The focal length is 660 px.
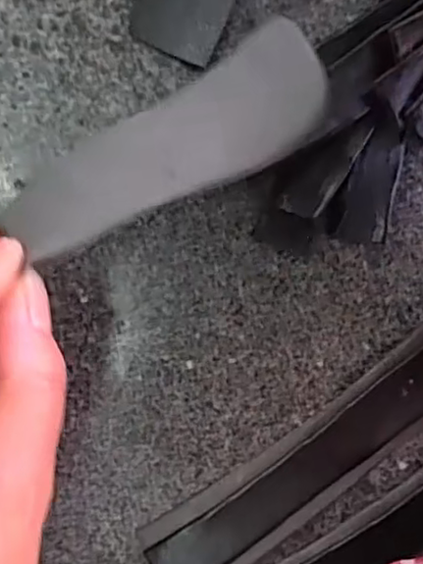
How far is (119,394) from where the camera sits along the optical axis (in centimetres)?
25.4

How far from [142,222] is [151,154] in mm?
55

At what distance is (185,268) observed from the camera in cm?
25.4

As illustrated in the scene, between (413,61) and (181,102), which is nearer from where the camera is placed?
(181,102)

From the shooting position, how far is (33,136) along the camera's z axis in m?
0.250

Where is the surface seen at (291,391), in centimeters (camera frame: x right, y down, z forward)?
(3.2, 4.3, 25.7)

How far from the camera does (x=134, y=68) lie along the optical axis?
0.250 m

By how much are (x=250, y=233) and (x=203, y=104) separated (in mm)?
61

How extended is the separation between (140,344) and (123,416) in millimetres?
29

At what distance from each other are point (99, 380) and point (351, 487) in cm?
10.9

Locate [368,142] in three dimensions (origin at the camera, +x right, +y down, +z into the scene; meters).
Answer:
(0.058, -0.051, 0.246)

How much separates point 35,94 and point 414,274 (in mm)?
158

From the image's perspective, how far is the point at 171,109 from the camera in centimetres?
20.7

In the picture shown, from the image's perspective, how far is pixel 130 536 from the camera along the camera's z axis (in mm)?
256

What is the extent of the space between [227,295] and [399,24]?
11.3cm

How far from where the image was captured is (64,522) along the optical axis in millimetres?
255

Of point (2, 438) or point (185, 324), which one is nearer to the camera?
point (2, 438)

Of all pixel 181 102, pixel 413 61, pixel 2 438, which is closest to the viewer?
pixel 2 438

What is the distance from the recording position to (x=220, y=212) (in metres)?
0.253

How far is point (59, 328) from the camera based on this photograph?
25.2 centimetres

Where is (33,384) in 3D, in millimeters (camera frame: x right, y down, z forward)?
(-48, 28, 180)

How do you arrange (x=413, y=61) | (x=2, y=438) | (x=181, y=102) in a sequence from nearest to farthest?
(x=2, y=438), (x=181, y=102), (x=413, y=61)

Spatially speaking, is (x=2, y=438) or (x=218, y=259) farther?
(x=218, y=259)
